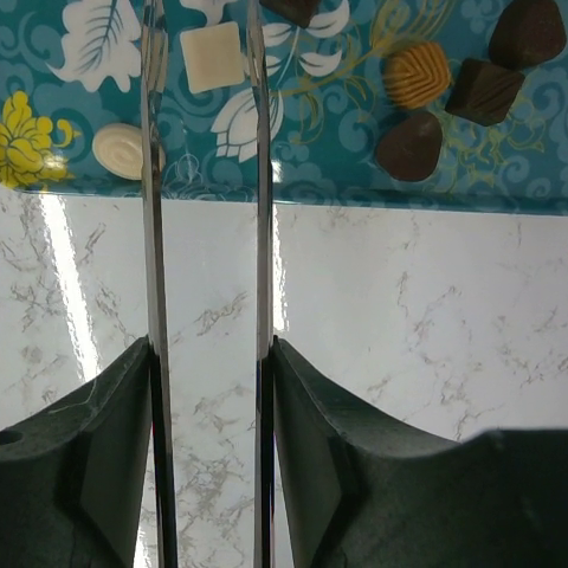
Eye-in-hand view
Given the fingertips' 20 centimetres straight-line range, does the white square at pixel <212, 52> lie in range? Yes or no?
Yes

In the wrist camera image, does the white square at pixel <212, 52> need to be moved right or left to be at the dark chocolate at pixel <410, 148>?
right

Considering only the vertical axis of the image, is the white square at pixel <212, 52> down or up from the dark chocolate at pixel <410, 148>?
up

